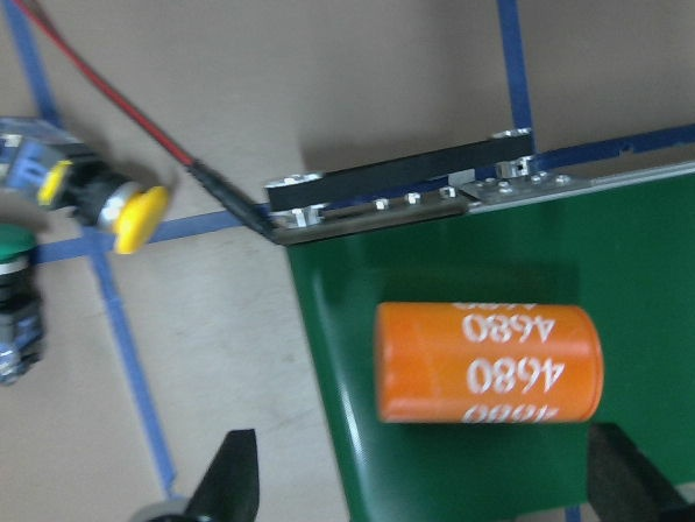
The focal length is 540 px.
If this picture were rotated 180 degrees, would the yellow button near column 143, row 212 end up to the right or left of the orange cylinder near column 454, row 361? right
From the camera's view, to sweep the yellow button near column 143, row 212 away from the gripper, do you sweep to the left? yes
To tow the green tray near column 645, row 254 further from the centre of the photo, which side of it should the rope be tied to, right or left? right
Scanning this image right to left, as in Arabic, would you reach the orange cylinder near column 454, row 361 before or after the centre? before
